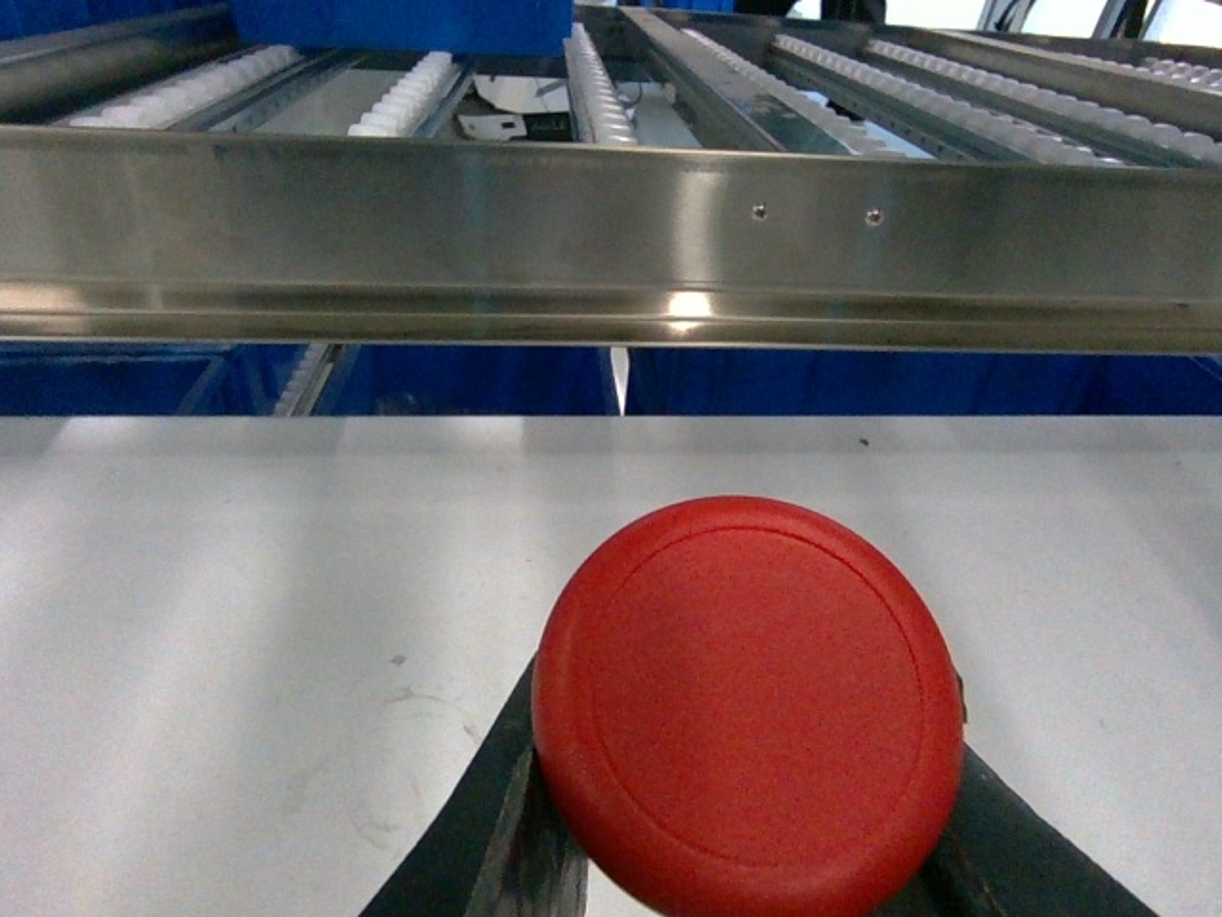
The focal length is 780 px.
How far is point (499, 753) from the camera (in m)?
0.07
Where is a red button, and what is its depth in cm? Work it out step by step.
Pixel: (749, 711)
Edge pixels: (533, 706), (961, 706)
Size in the image = 961 - 533 = 428 px
Physical size: about 3.7 cm
Distance = focal length * physical size / size in the image = 780 * 3.7 / 428 = 6.7 cm
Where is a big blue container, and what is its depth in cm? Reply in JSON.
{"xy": [464, 27], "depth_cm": 75.2}
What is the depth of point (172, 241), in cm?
34.4
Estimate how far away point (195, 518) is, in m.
0.40
